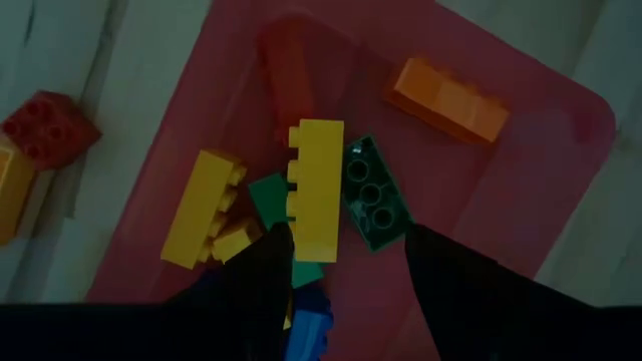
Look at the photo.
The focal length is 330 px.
Need depth of the spot at (581, 34) from the camera. In cm, please.
20.8

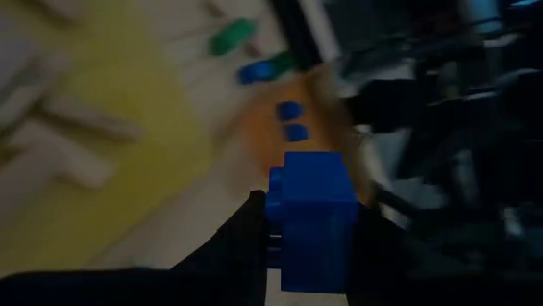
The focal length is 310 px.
Need depth of the spot at (250, 231) from the camera. In cm, please.
7.4

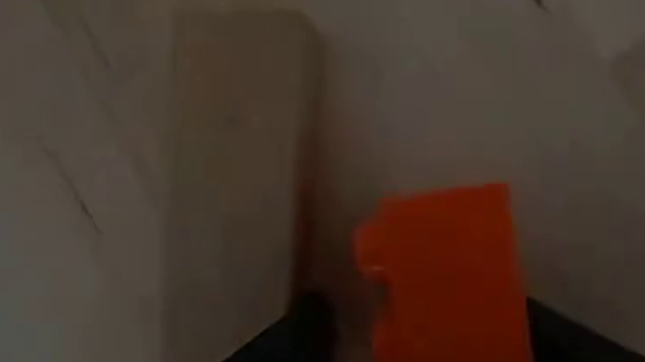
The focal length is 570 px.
Need depth of the spot at (441, 49) from the camera. In cm, please.
11.2

